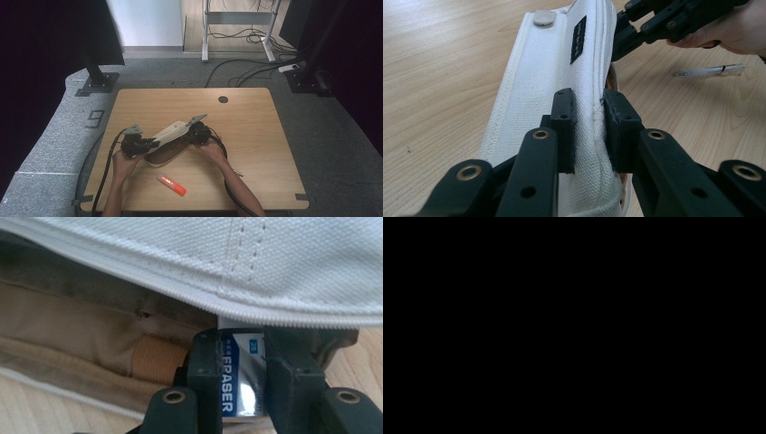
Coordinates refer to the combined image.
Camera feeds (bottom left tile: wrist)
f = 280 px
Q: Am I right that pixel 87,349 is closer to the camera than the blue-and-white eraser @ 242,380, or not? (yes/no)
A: no
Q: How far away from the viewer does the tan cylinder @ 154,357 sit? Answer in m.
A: 0.133
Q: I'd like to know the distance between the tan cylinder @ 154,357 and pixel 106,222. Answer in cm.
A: 6.6
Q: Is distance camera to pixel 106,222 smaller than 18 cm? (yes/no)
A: yes
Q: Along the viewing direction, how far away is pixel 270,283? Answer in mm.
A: 70
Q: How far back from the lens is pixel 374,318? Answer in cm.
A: 6.6
